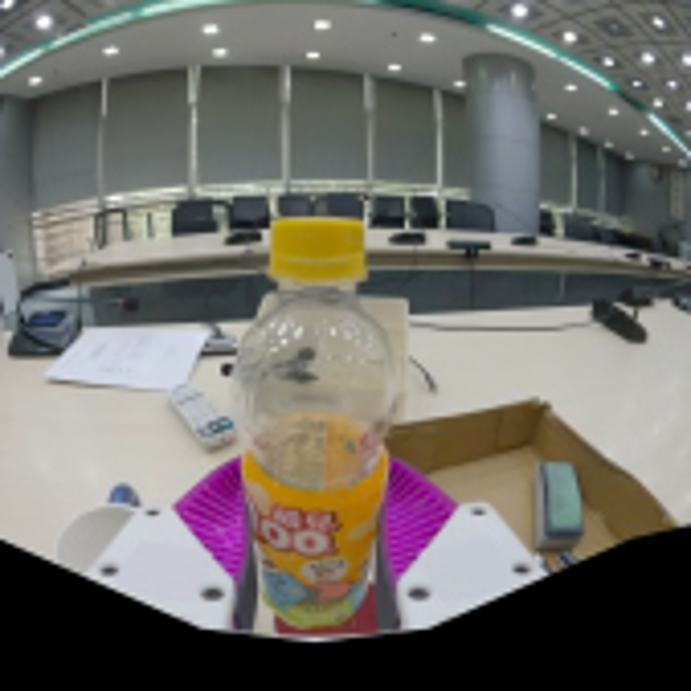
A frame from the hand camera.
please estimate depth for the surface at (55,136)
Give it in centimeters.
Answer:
Close to 315.8 centimeters.
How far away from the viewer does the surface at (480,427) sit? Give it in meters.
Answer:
It's roughly 0.364 meters from the lens.
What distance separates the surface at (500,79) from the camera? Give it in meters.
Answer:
It's roughly 3.110 meters from the lens.
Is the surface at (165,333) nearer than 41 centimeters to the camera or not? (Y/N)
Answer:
N
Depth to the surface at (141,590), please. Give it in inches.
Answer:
Its depth is about 2.7 inches.
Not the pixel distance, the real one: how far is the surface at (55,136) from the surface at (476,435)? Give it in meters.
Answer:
roughly 6.019 meters
